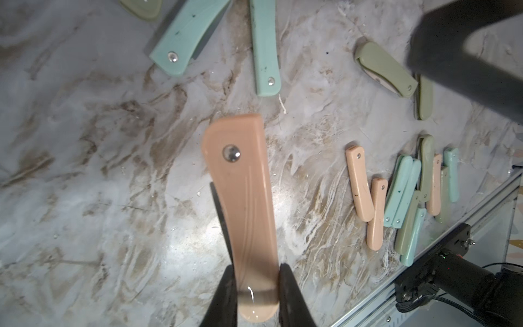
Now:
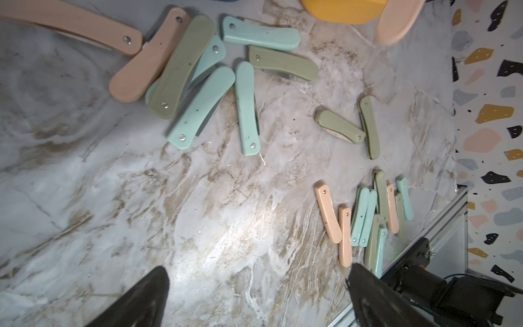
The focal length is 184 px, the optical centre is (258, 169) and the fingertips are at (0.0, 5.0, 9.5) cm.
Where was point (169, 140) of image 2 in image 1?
[154, 59]
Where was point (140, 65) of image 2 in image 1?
out of view
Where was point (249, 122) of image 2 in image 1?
[268, 46]
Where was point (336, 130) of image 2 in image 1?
[381, 75]
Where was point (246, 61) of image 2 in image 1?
out of view
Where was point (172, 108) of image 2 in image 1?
[156, 3]
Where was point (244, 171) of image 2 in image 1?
[257, 119]
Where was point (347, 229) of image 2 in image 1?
[381, 206]
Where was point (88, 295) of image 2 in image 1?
[56, 261]
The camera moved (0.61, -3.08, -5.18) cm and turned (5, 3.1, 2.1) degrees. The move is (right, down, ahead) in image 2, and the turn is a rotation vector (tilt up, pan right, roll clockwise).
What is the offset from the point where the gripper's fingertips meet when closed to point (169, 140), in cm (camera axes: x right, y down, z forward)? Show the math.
Match in image 1: (154, 59)
Lens distortion: small
With the camera's turn undone = (154, 59) rotated by (-5, -3.1, -2.1) degrees = (142, 81)
Disparity in y = 81 - 140 = -59 px
Pixels from centre = 81 - 169 = -88 px
Depth = (focal length * move down - pixels from centre * move ahead) / disparity = (184 * (-3.08) - (-88) * (-5.18)) / (-59) = (-566.72 - 455.84) / (-59) = -1022.56 / (-59) = 17.3 cm
Right of the camera = (x - centre x) * depth / focal length = (169 - 258) * 17.3 / 184 = -8.4 cm
Down from the camera = (y - centre y) * depth / focal length = (140 - 169) * 17.3 / 184 = -2.7 cm
From the fingertips = (right, down, depth) - fingertips = (-8.4, -2.7, 17.3) - (0.0, 5.0, 9.5) = (-8.4, -7.7, 7.8) cm
If I closed now, would that point be between the fingertips? no
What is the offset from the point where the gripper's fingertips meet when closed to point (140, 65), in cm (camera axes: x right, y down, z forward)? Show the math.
Match in image 1: out of view, so can't triangulate
Estimated depth ~ 16.1 cm
Right of the camera ~ -10.3 cm
Down from the camera ~ -8.5 cm
From the fingertips = (right, down, depth) - fingertips = (-10.3, -8.5, 16.1) - (0.0, 5.0, 9.5) = (-10.3, -13.5, 6.6) cm
If I closed now, would that point be between the fingertips? no
